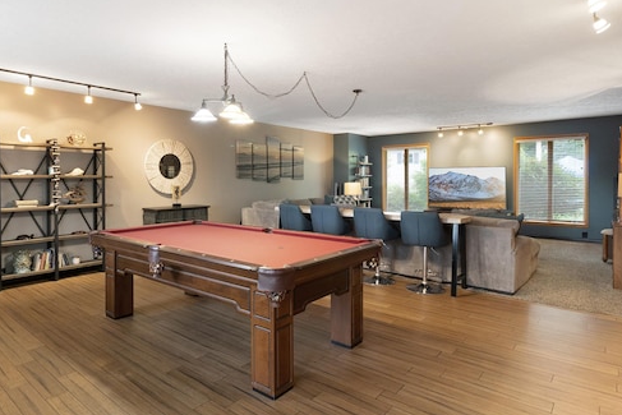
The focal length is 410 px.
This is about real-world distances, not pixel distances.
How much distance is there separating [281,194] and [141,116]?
3.63 metres

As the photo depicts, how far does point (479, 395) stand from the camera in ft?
8.38

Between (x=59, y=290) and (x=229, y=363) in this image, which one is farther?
(x=59, y=290)

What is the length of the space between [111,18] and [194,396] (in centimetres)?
282

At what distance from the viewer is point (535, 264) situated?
5820 mm

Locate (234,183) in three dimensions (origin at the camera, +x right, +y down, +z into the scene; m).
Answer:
(-1.50, -0.47, 7.86)

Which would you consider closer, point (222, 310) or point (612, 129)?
point (222, 310)

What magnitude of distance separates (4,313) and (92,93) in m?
3.11

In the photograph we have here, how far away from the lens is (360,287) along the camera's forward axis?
3.29 meters

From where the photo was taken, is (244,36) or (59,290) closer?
(244,36)

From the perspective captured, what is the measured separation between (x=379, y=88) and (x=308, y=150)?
4.41m

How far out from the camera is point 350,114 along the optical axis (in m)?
7.61

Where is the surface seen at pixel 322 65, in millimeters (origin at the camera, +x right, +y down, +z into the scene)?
(113, -1515, 4427)

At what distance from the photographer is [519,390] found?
2633 mm

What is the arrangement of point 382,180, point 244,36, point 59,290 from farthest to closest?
point 382,180 → point 59,290 → point 244,36

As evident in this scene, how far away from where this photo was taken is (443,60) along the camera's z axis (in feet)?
14.4

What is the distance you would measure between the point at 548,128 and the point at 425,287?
6067 millimetres

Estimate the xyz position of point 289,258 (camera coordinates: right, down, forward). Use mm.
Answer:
(-152, 347, 2762)

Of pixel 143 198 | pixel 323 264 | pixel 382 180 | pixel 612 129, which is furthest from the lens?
pixel 382 180

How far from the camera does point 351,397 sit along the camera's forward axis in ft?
8.16

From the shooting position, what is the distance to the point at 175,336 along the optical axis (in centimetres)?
338

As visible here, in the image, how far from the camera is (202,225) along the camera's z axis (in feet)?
15.4

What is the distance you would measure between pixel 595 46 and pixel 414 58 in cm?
162
